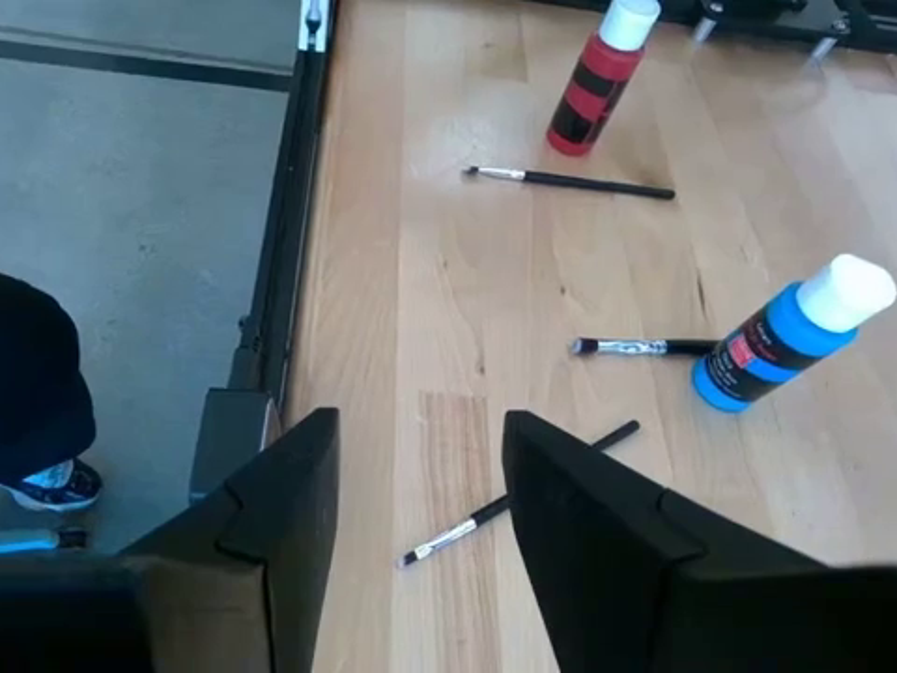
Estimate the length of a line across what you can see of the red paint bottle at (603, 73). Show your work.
True size ≈ 3.0 cm
Opposite edges: (579, 61), (624, 84)
Size in pixels = √((624 − 579)² + (84 − 61)²) = 51 px
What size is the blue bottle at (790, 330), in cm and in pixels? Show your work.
True size ≈ 9.9 cm
Opposite edges: (698, 389), (886, 271)
Size in pixels = √((886 − 698)² + (389 − 271)²) = 222 px
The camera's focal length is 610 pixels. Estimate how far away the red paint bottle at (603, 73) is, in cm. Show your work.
Depth = focal length × true size / size in pixels = 610 × 3.0 / 51 = 35.9 cm
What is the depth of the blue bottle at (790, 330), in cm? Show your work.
Depth = focal length × true size / size in pixels = 610 × 9.9 / 222 = 27.2 cm
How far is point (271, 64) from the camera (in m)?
1.708
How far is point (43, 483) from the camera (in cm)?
99.3
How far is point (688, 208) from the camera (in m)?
0.399
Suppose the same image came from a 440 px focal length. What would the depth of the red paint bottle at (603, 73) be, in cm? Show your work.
Depth = focal length × true size / size in pixels = 440 × 3.0 / 51 = 25.9 cm
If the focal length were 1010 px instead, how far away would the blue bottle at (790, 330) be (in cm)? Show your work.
Depth = focal length × true size / size in pixels = 1010 × 9.9 / 222 = 45.0 cm
